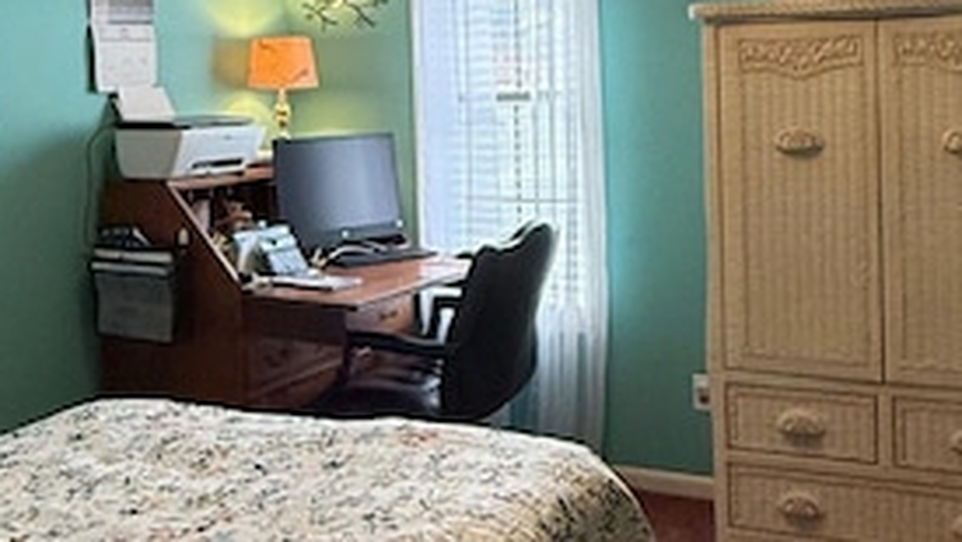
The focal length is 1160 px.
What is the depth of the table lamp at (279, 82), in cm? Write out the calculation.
Edges: (280, 34), (280, 138)
Actual size: about 38.7 cm
Apparent size = 138 - 34 = 104 px
Depth = focal length * actual size / apparent size = 1160 * 38.7 / 104 = 431.7 cm
